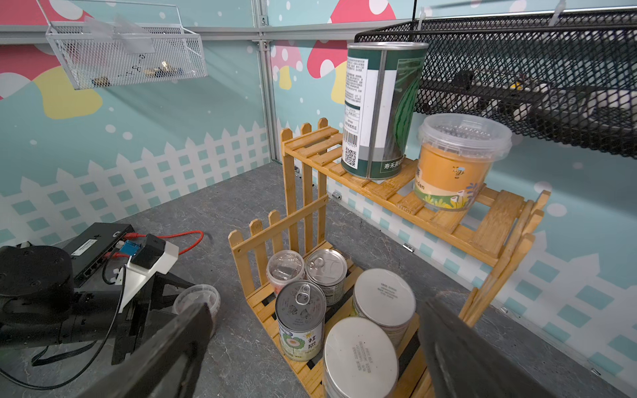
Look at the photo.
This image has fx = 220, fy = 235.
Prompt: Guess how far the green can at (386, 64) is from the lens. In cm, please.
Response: 19.3 cm

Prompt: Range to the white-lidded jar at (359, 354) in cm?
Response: 25.9 cm

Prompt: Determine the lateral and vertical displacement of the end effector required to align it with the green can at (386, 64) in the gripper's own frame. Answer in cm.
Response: right by 6.1 cm / up by 9.5 cm

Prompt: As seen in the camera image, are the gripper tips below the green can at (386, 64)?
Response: yes

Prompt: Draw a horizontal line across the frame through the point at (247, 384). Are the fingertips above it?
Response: yes

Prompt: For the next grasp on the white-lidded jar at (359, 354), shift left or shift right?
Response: right

